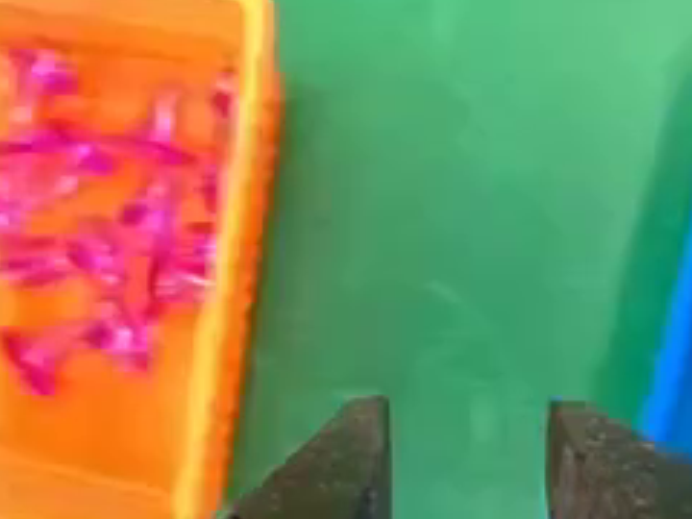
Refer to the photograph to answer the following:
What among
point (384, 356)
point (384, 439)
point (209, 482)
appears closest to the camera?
point (384, 439)

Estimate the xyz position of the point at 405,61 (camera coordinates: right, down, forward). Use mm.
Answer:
(16, -53, 253)

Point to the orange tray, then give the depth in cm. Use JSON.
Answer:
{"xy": [18, 269], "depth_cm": 27.2}

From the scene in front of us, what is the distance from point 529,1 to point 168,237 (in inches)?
4.61

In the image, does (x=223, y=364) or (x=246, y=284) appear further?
(x=246, y=284)

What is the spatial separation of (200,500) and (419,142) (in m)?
0.109

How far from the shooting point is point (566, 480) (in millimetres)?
94

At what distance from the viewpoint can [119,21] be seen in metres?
0.235

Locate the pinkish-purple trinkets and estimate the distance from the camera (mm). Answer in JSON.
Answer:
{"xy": [93, 226], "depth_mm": 269}

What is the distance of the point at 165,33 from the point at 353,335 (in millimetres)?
94

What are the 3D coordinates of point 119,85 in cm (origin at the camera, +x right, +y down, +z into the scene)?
(-6.3, -4.9, 26.6)

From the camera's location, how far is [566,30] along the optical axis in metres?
0.243

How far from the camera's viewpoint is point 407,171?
0.833 feet

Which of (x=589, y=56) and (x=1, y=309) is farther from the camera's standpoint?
(x=1, y=309)

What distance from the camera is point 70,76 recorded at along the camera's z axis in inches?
10.59

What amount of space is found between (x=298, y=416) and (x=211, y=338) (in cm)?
6.7

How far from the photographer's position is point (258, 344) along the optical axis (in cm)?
26.6

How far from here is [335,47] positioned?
0.256m

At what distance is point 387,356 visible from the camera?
0.258 metres
